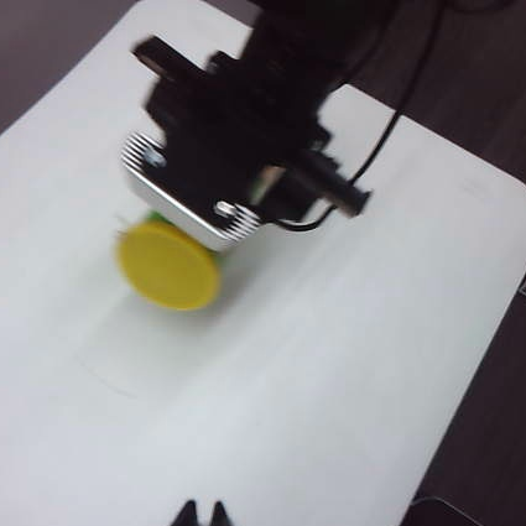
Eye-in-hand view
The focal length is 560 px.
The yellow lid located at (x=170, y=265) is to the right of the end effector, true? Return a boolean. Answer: false
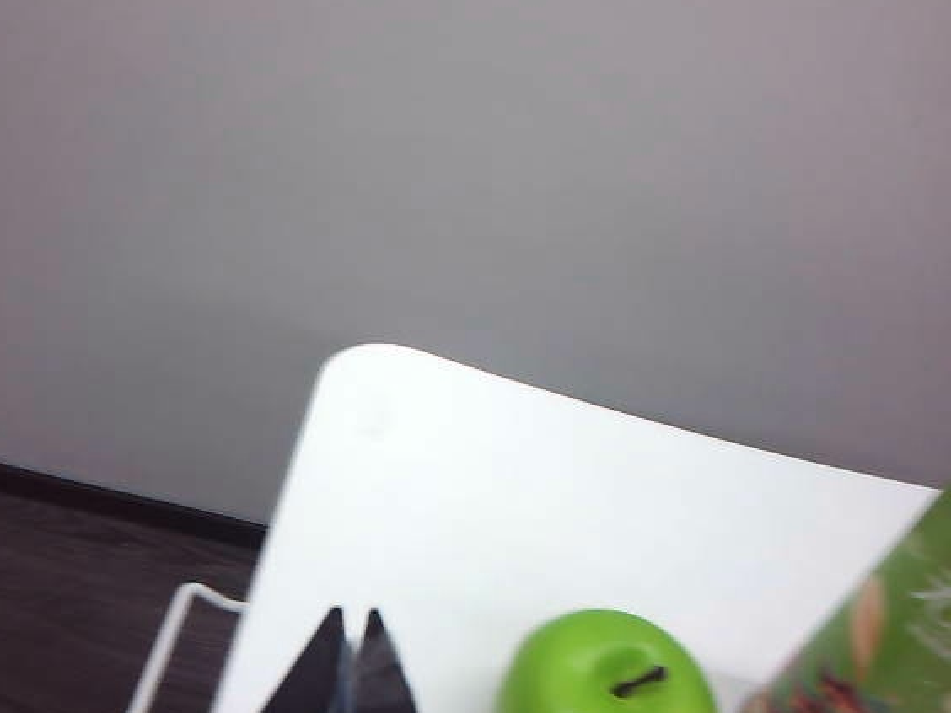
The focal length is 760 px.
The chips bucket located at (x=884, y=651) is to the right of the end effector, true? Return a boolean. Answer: true
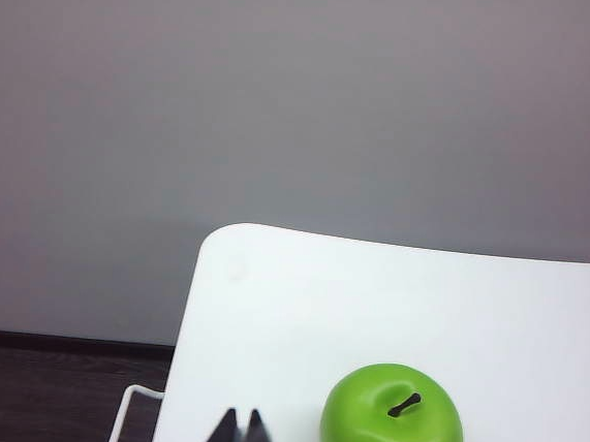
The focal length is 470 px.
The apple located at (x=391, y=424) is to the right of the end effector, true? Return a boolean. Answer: true
